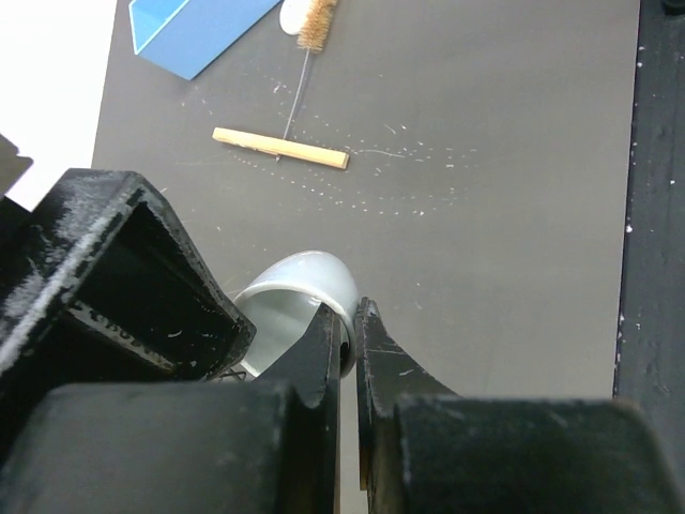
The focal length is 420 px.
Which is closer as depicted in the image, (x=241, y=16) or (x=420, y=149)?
(x=420, y=149)

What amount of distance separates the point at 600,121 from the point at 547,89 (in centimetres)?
4.3

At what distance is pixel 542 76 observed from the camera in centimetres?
28.6

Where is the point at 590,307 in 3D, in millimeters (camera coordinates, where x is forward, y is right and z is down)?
(254, 148, 31)

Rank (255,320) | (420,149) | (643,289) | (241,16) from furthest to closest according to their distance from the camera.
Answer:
(241,16)
(420,149)
(643,289)
(255,320)

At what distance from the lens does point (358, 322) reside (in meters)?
0.121

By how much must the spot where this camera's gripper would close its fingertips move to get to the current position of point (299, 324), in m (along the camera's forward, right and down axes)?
(0.004, -0.019, 0.005)

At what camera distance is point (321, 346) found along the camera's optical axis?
0.100m

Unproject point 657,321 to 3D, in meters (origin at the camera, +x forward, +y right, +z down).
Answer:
(0.233, 0.175, 0.036)

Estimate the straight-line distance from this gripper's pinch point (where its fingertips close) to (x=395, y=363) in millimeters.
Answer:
61

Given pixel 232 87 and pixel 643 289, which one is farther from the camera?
pixel 232 87

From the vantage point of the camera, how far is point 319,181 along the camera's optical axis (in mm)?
386

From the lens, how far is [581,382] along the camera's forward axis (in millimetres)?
252

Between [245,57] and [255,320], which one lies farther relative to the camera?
[245,57]

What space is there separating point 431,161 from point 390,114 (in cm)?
6.1

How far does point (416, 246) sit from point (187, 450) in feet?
0.987

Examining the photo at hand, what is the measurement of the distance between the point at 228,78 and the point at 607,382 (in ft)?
1.532

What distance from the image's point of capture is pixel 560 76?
27.9 cm

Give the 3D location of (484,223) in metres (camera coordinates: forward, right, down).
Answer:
(0.297, 0.097, -0.024)

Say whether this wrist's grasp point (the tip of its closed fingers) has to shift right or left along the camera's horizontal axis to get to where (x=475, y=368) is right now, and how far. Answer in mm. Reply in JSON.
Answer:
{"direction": "right", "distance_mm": 87}

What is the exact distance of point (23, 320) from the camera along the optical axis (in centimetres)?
5.9

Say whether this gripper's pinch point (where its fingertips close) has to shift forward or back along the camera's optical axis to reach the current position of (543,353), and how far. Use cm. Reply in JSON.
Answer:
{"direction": "forward", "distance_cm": 11.6}

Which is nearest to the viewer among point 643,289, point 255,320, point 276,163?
point 255,320

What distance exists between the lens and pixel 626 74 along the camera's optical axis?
0.845 ft

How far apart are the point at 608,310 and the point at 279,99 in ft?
1.141

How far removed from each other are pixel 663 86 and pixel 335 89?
0.250 meters

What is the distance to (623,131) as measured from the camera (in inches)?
10.04
